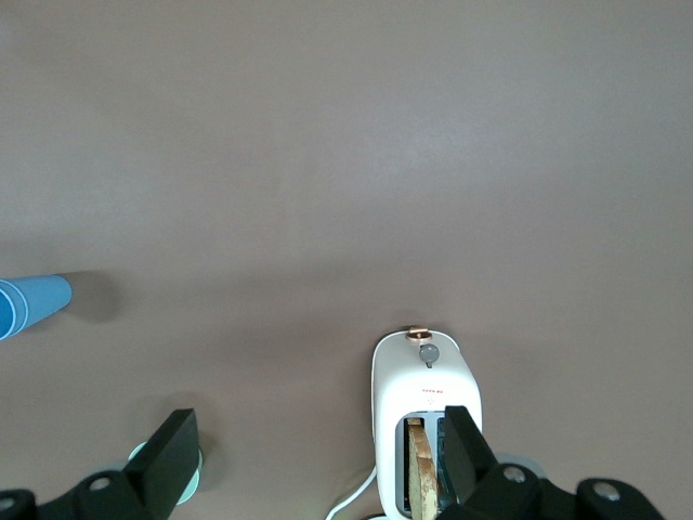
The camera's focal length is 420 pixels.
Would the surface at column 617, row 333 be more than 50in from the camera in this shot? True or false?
False

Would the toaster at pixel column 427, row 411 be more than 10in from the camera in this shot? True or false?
True

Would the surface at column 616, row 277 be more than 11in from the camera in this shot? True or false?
True

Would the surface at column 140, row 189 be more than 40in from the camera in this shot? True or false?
False

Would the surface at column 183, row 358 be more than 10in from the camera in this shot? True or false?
True

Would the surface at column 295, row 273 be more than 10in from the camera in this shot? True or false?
True

